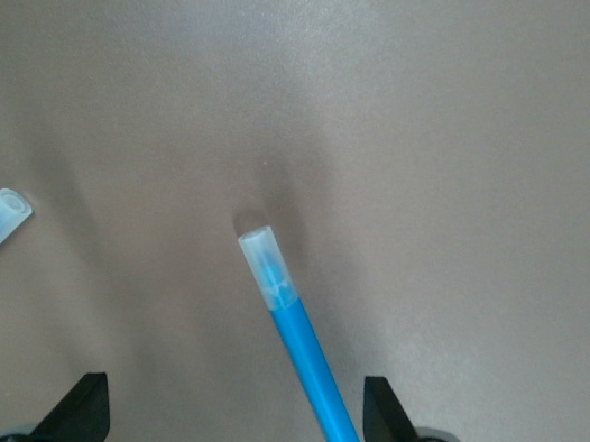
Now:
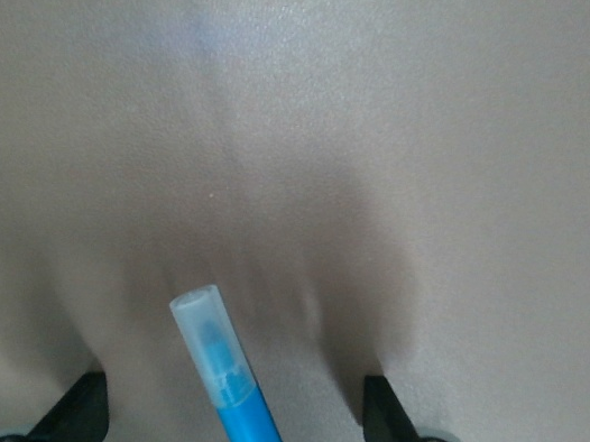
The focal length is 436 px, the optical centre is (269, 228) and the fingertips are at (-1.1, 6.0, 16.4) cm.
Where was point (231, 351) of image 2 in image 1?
[281, 271]
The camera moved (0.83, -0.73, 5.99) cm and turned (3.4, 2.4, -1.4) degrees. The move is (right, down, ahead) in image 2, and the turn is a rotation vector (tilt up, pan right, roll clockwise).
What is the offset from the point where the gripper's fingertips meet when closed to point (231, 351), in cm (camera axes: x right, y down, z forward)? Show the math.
Match in image 1: (281, 271)
Lens distortion: small
With the camera's turn undone = (281, 271) rotated by (-3.4, -2.4, 1.4) degrees = (261, 297)
Parallax in y = 297 - 351 = -54 px
Pixels from centre = 297 - 228 = 69 px
Depth = (focal length * move down - pixels from centre * move ahead) / parallax = (436 * (-0.73) - 69 * 5.99) / (-54) = (-318.28 - 413.31) / (-54) = -731.59 / (-54) = 13.5 cm
Right of the camera = (x - centre x) * depth / focal length = (231 - 269) * 13.5 / 436 = -1.2 cm
Down from the camera = (y - centre y) * depth / focal length = (351 - 228) * 13.5 / 436 = 3.8 cm
Offset = (right, down, depth) - fingertips = (-1.2, 3.8, 13.5) - (-1.1, 6.0, 16.4) = (-0.1, -2.2, -2.9) cm
Between the fingers? no
